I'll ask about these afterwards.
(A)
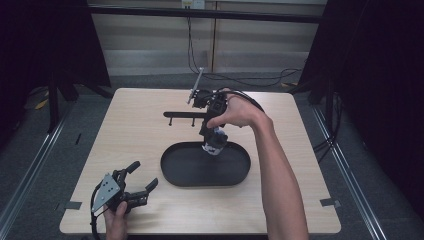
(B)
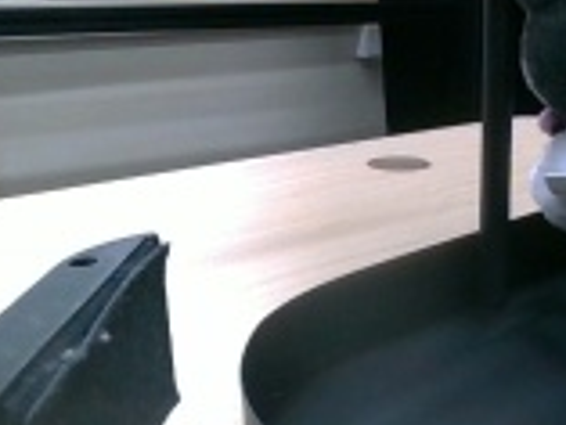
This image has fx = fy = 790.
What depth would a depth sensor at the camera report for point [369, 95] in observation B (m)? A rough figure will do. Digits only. 1.8
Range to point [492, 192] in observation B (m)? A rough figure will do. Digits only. 0.3
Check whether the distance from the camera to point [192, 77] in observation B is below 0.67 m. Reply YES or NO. NO
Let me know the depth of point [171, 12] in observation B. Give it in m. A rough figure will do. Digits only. 1.4
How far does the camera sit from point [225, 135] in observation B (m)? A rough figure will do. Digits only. 1.6
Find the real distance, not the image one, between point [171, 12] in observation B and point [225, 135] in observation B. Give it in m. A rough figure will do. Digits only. 0.3
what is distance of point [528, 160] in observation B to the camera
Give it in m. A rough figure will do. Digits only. 0.6
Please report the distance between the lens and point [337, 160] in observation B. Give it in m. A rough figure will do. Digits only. 0.6
